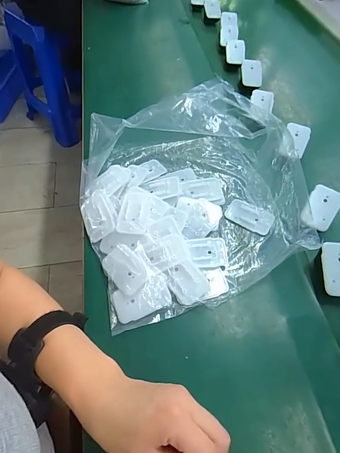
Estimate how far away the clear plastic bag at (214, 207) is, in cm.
40.7
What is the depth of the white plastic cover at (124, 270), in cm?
38.2
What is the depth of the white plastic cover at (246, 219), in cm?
44.7
